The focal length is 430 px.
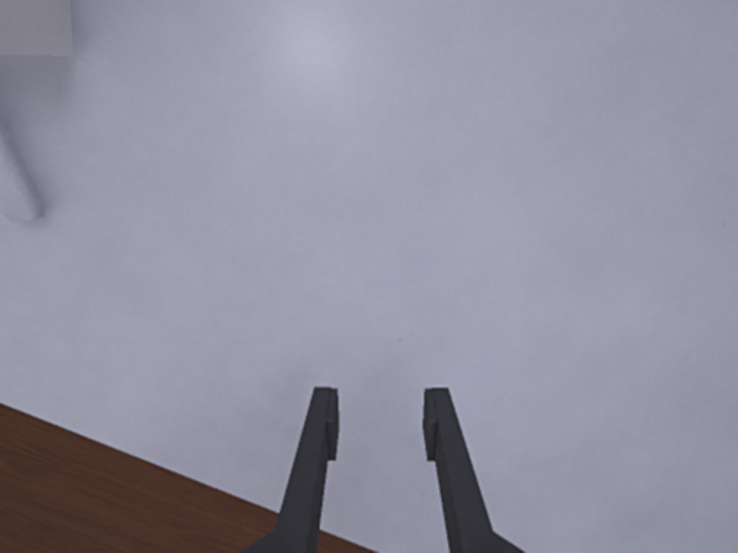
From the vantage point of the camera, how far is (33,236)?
16.8 cm

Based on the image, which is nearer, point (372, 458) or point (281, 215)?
point (281, 215)

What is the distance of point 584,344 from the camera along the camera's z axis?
7.64 inches

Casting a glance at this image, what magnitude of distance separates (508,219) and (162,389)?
17.2 cm

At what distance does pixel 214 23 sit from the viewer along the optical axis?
13.7 cm

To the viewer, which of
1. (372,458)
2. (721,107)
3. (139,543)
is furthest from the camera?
(139,543)

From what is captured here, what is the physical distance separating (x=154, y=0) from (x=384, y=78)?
0.07m

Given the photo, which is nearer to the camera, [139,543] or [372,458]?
[372,458]

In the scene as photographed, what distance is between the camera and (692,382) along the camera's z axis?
0.20 meters

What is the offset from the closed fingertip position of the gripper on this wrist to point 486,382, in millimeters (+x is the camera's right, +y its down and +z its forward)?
(51, 10, 72)

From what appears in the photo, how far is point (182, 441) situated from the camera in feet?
0.71

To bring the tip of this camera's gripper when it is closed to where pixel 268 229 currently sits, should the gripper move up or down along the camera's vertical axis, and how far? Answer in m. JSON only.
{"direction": "up", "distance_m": 0.058}

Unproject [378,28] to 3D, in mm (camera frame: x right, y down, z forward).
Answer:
(3, -79, 138)

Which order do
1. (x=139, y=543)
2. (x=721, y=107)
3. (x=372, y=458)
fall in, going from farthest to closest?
(x=139, y=543)
(x=372, y=458)
(x=721, y=107)

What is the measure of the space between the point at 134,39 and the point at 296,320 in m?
0.12

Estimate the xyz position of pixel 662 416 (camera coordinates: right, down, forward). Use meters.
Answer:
(0.145, 0.070, 0.214)

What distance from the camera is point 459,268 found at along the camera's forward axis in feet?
0.58

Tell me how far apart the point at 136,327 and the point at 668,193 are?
222 millimetres

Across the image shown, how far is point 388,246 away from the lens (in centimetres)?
17.2

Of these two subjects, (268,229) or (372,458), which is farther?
(372,458)

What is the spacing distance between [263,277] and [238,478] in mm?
122

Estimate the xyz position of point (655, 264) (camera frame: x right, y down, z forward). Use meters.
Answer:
(0.117, -0.005, 0.177)

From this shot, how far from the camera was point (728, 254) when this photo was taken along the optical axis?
0.574 ft

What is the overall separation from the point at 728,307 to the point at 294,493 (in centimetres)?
19.7

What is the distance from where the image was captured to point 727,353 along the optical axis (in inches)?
7.76

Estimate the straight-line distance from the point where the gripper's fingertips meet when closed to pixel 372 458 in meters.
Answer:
0.11

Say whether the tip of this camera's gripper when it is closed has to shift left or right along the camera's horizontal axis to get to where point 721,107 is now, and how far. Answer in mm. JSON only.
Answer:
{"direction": "right", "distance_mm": 119}
